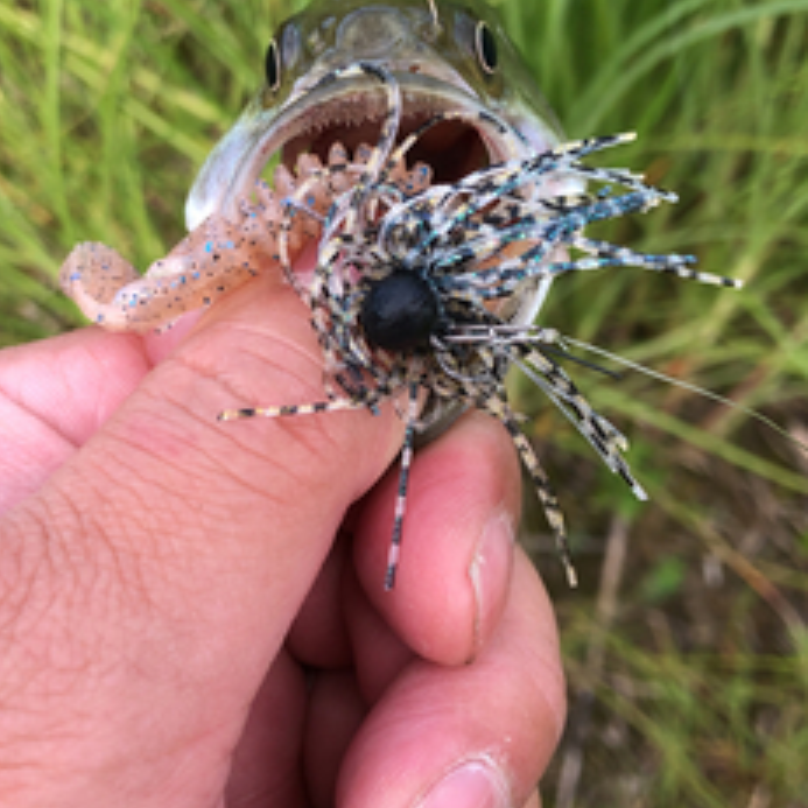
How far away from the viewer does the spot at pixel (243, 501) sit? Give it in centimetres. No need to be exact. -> The spot at pixel (243, 501) sits about 11 cm away.
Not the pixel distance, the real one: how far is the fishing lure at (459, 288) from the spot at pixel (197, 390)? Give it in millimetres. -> My estimate is 24 mm.
